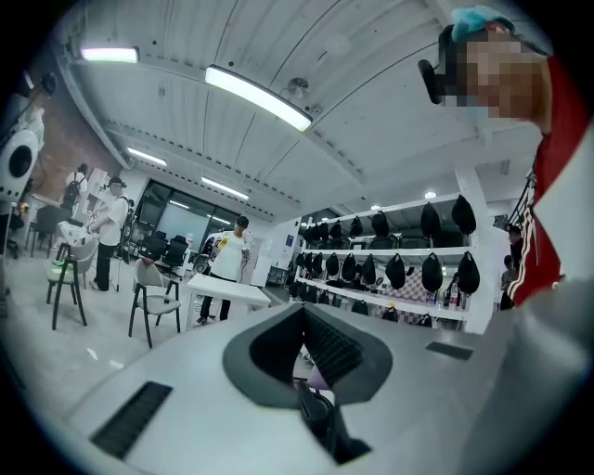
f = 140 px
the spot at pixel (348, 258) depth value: 1.35 metres
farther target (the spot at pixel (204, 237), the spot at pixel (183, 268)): the spot at pixel (204, 237)
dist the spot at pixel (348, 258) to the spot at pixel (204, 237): 4.59 metres
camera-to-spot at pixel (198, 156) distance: 2.47 metres
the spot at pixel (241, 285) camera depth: 1.69 metres
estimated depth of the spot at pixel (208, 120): 1.60 metres
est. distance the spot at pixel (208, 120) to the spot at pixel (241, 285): 2.58 metres
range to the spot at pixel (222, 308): 1.76 metres
